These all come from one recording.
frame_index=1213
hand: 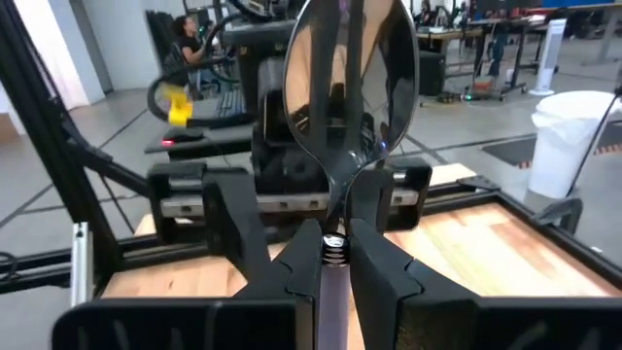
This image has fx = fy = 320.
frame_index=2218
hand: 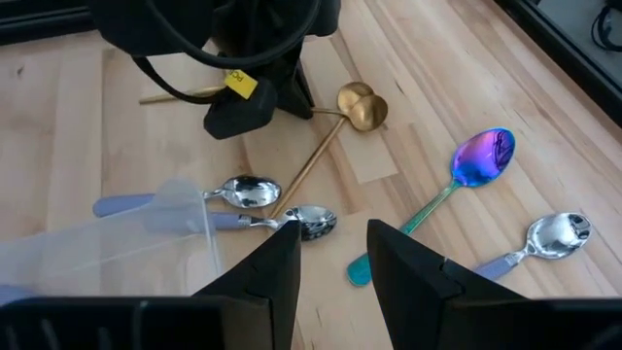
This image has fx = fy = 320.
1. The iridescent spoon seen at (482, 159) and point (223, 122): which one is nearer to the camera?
point (223, 122)
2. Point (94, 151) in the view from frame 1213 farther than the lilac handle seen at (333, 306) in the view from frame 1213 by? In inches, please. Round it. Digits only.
14
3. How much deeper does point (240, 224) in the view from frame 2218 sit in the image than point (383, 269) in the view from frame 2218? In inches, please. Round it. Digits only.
7
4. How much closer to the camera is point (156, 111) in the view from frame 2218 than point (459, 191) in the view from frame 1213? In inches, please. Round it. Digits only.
13
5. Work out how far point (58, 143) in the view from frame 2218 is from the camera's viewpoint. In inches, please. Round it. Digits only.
12
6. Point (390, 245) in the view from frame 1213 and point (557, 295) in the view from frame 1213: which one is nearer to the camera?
point (390, 245) in the view from frame 1213
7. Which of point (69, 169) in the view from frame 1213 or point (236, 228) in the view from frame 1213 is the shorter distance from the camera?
point (236, 228) in the view from frame 1213
